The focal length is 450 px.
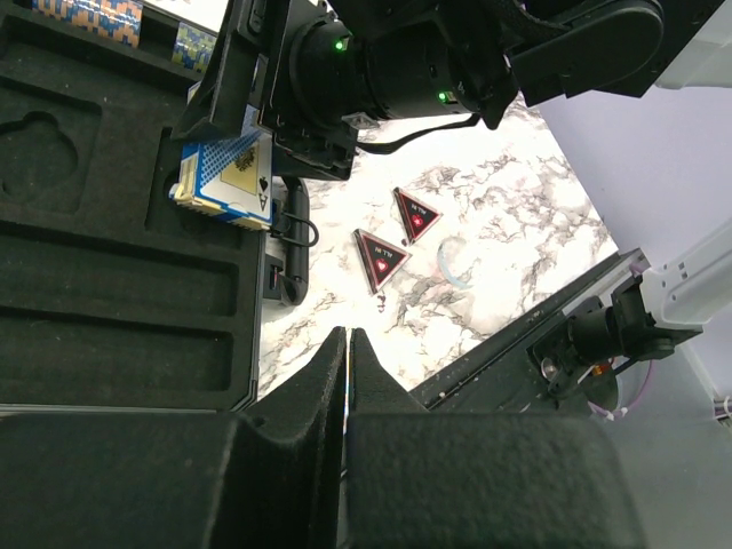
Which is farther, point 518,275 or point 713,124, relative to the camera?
point 713,124

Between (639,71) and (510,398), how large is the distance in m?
0.386

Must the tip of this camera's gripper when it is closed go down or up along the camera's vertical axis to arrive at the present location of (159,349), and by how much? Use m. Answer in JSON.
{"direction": "down", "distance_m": 0.028}

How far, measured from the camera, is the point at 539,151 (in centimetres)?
74.3

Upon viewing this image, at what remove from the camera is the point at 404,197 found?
1.704 ft

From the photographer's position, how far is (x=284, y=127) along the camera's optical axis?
0.266 meters

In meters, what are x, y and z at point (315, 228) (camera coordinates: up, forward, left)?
(0.048, 0.419, 0.051)

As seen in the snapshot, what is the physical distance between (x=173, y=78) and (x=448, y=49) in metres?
0.260

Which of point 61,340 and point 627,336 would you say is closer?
point 61,340

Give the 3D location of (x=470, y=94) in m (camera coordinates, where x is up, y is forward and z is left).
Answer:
(0.091, 0.217, -0.049)

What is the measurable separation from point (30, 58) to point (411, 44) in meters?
0.296

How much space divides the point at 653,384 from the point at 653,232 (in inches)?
10.39

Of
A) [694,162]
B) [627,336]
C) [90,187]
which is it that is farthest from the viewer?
[694,162]

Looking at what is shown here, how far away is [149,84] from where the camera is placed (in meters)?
0.363

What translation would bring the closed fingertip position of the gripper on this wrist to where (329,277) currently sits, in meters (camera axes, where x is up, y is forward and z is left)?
(0.021, 0.284, 0.032)

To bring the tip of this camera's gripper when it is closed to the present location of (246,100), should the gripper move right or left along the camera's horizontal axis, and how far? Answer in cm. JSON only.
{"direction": "left", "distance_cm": 6.6}

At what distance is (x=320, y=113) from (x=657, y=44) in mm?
169

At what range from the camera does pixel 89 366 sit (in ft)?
0.905

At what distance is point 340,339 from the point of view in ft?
0.438

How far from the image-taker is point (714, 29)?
0.179 meters

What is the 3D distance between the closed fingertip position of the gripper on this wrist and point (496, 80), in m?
0.152

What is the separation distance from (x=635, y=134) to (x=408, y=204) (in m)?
0.469

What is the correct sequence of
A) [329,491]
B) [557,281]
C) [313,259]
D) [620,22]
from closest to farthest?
1. [329,491]
2. [620,22]
3. [313,259]
4. [557,281]

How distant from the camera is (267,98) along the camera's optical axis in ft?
0.825

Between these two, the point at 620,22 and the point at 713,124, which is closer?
the point at 620,22

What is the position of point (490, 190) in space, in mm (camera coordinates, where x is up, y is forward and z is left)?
(126, 628, -168)

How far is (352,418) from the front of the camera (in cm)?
3.4
